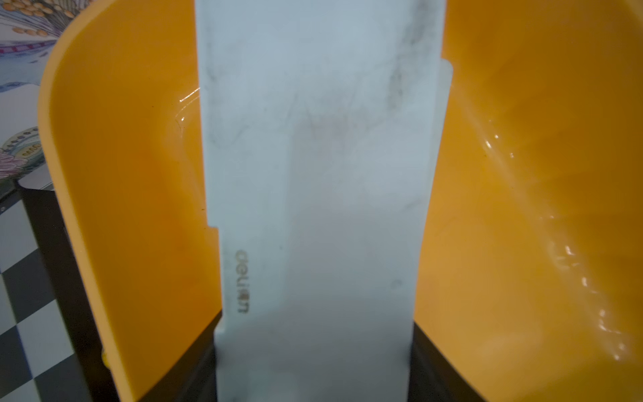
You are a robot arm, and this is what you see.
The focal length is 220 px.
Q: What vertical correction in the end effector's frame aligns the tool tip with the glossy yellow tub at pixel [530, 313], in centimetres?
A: The up/down move of the end effector in its own frame that lines it up with the glossy yellow tub at pixel [530, 313] is 3.5 cm down.
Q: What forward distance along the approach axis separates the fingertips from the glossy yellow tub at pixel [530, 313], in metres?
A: The gripper's remaining advance to be level with the glossy yellow tub at pixel [530, 313] is 0.031 m.
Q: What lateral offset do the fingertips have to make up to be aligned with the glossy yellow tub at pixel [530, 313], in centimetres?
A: The left/right displacement of the glossy yellow tub at pixel [530, 313] relative to the tool tip is 13.2 cm right.
